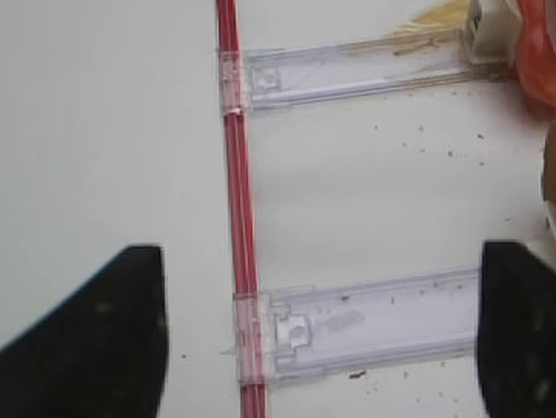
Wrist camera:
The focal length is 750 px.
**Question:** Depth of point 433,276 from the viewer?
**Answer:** 32.3 cm

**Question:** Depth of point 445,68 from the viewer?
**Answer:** 36.5 cm

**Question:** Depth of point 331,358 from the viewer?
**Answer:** 31.2 cm

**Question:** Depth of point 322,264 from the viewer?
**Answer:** 33.1 cm

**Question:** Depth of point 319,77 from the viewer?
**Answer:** 37.1 cm

